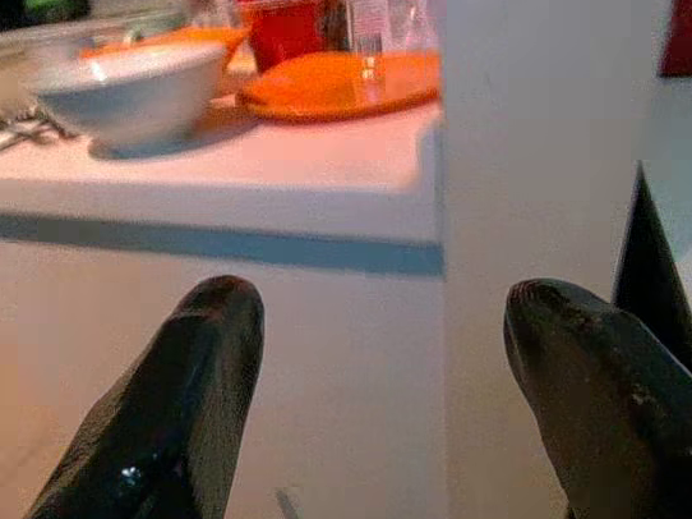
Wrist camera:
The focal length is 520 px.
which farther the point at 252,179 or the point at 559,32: point at 252,179
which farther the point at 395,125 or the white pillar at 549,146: point at 395,125
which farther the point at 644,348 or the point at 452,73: point at 452,73
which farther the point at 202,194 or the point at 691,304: point at 202,194
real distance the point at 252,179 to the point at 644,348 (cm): 29
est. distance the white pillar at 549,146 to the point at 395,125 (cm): 16
